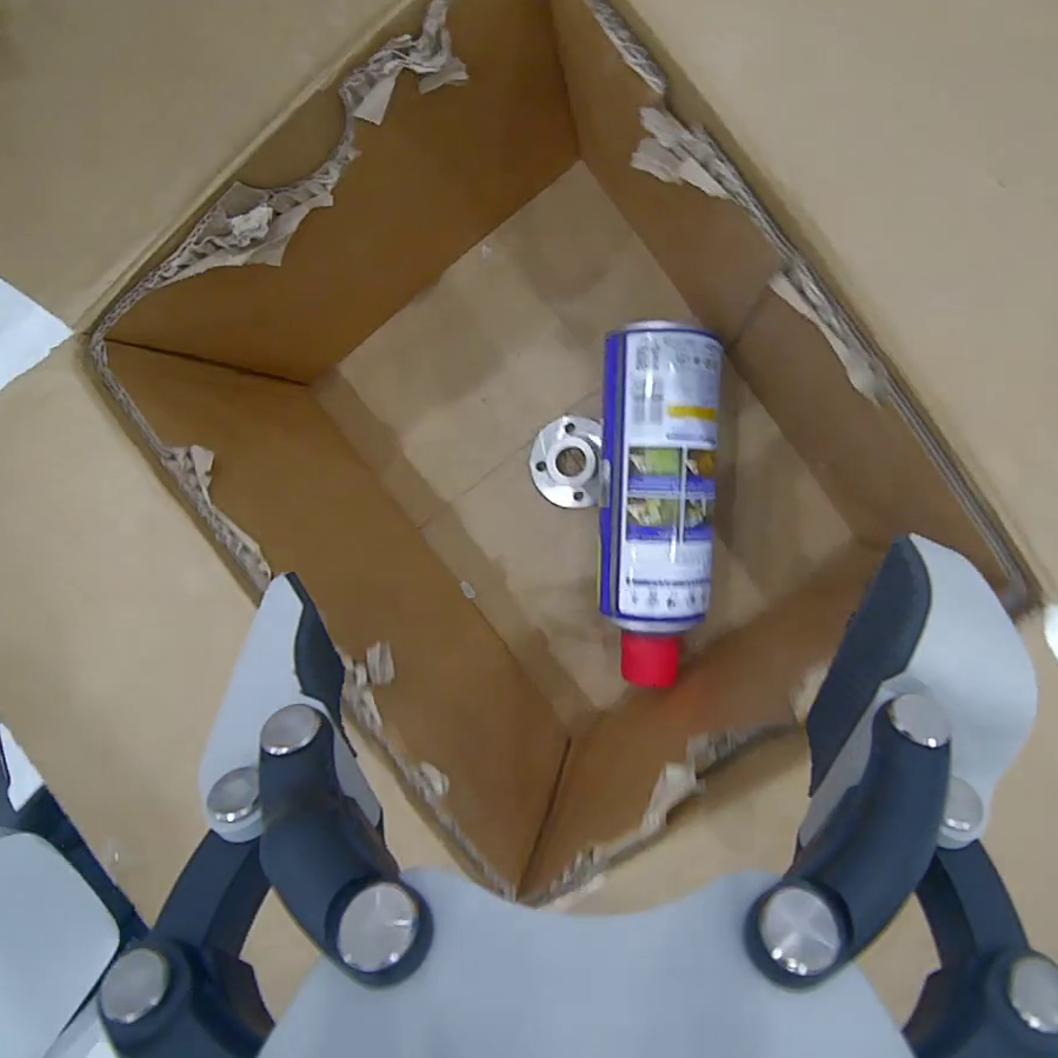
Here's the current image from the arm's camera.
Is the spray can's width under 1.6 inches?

no

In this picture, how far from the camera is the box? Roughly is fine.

approx. 10 inches

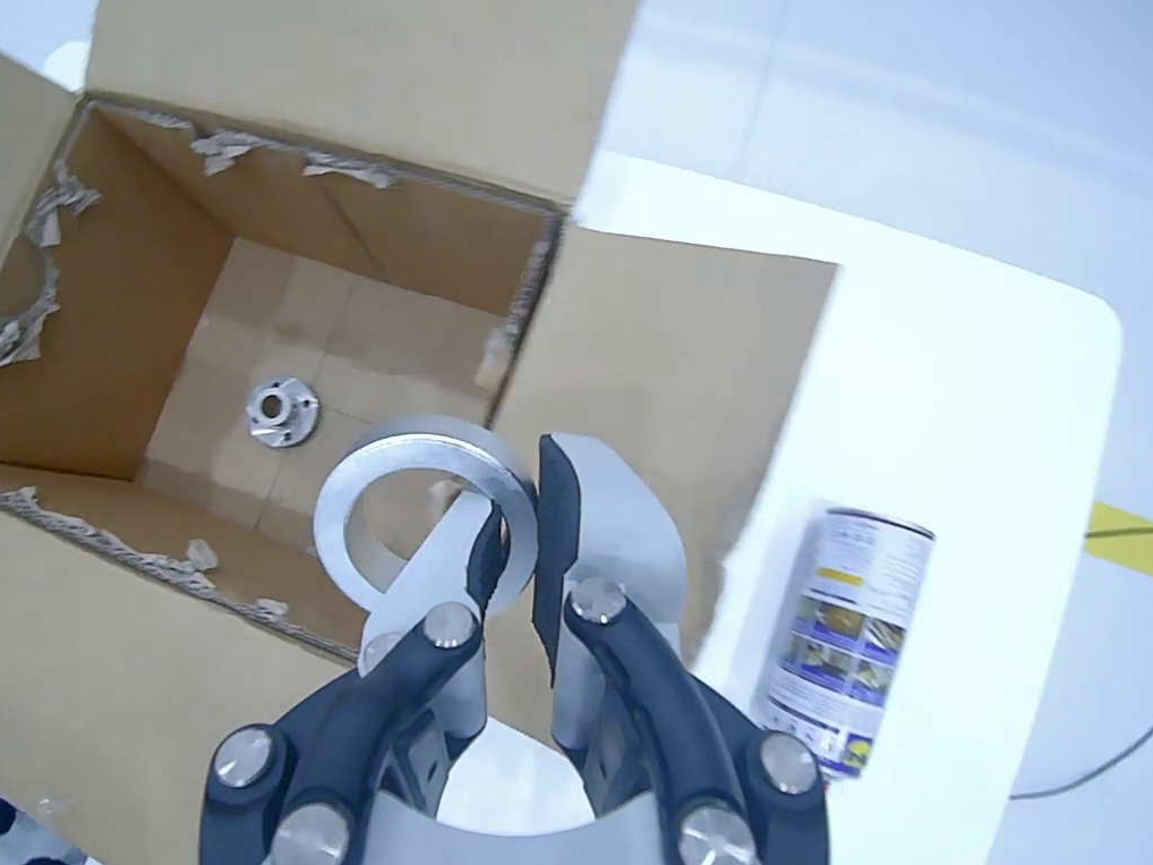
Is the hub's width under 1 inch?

no

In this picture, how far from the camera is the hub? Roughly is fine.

approx. 17 inches

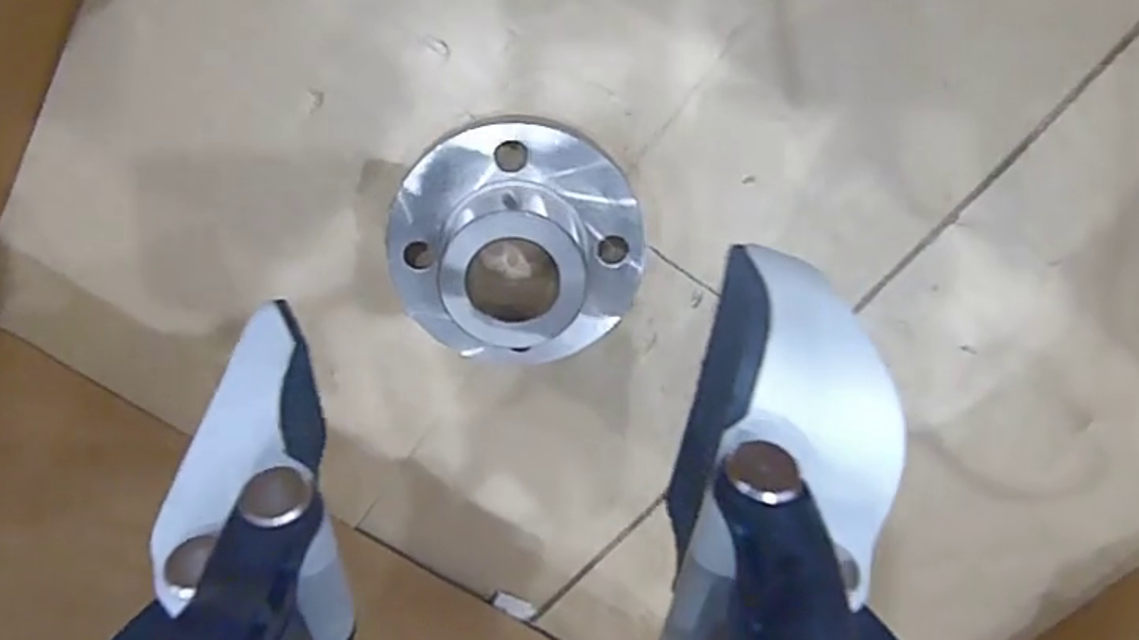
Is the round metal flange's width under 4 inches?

yes

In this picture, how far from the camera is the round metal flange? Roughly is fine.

approx. 7 inches

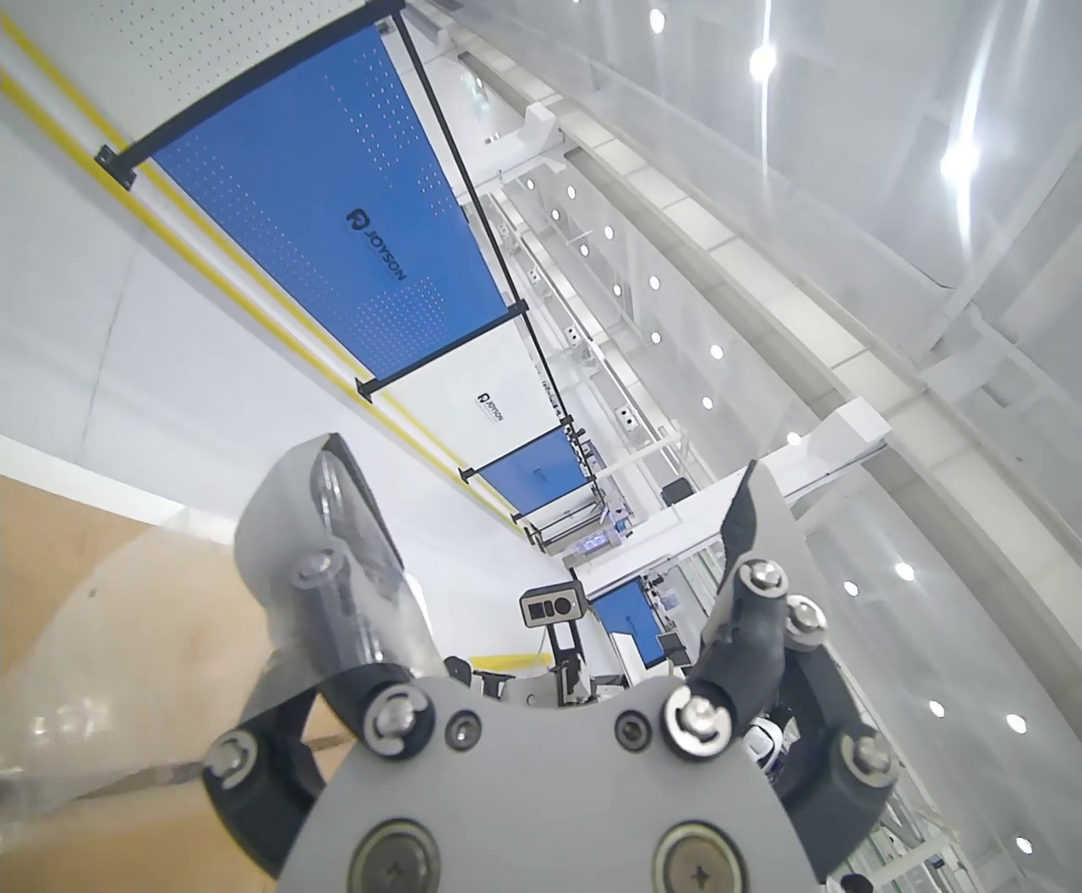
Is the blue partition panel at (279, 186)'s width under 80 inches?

yes

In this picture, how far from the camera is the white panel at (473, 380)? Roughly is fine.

approx. 113 inches

